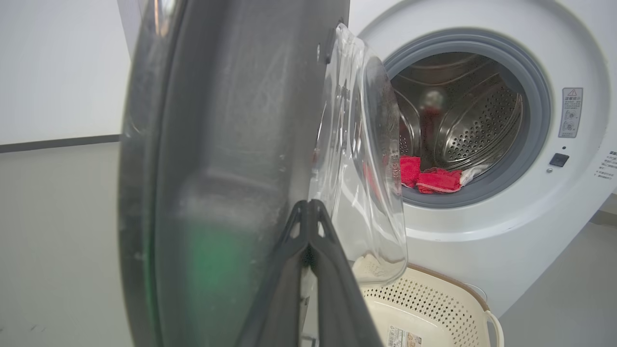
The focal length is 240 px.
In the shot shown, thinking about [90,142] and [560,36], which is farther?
[90,142]

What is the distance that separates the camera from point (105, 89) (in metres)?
1.267

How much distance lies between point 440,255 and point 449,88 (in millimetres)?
499

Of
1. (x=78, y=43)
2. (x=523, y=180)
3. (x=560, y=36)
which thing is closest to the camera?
(x=560, y=36)

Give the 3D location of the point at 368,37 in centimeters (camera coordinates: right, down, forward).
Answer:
(10.9, -26.7, 41.6)

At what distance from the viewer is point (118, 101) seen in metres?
1.318

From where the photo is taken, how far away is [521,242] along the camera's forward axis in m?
0.467

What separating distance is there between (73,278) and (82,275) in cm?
2.1

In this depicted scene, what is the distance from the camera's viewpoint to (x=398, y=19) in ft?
1.277

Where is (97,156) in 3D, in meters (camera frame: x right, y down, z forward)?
(-1.158, -0.161, 1.251)

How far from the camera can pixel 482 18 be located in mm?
347

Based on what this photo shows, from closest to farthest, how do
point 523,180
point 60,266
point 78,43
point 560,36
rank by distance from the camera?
point 560,36
point 523,180
point 60,266
point 78,43

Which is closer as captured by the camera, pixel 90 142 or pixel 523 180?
pixel 523 180

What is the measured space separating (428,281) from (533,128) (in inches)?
15.82

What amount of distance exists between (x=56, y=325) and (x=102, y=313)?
0.329 ft

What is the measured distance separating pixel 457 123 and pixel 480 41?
0.424 metres

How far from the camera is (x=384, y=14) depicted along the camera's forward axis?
1.262ft

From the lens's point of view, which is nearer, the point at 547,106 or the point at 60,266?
the point at 547,106

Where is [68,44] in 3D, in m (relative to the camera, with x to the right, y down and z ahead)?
(-1.217, -0.720, 1.112)

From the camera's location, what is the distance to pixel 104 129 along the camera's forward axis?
4.481ft

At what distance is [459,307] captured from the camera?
563 millimetres

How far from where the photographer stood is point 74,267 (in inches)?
25.87

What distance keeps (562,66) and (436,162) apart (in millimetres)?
492
